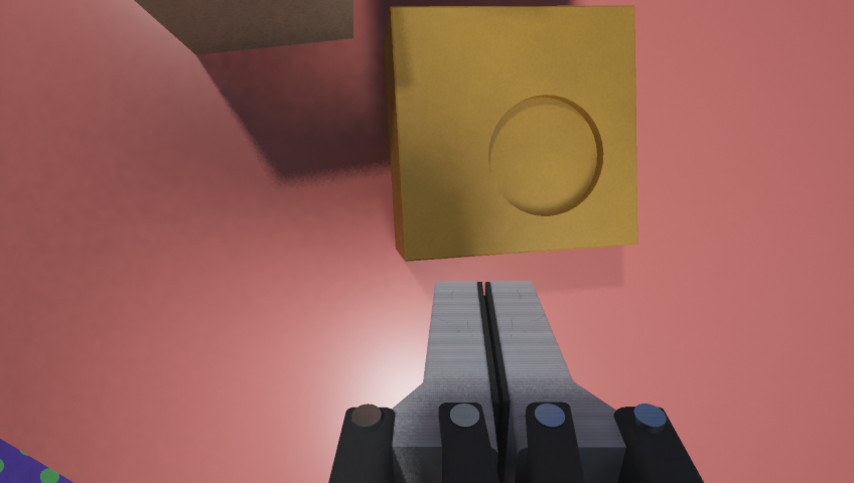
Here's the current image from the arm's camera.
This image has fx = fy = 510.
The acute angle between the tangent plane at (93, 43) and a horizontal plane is 0 deg.
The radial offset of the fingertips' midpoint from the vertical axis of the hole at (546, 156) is 5.1 cm.
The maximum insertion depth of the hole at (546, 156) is 0.4 cm.
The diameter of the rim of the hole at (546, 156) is 3.7 cm.
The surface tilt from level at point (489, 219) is 0 deg.
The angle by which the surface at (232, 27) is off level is 90 deg.
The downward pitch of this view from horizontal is 80 deg.
